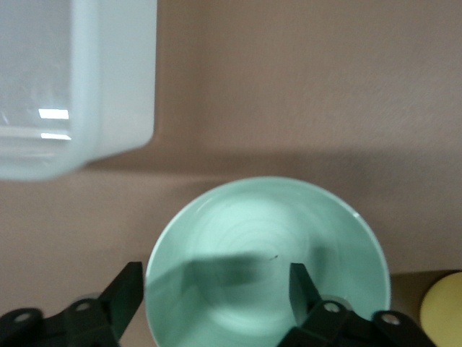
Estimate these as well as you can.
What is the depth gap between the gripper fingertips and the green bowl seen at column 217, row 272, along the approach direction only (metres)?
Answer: 0.014 metres
